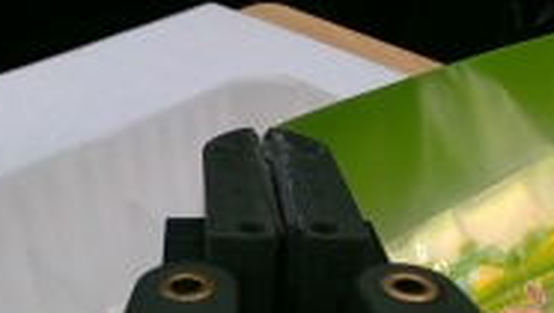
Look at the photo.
Query: For this image, determine the depth of the spot at pixel x=129, y=272. Use millimetres. No need to be exact. Tell me briefly.
Result: 296 millimeters or so.
Query: How far away does the spot at pixel x=177, y=144 sit from the point where this was shot? Use millimetres. No need to be exact. Tell me briefly.
Result: Roughly 292 millimeters.
Query: Which sits in front relative to the camera, the spot at pixel x=81, y=117 or the spot at pixel x=275, y=263? Answer in a sentence.
Result: It's the spot at pixel x=275, y=263.
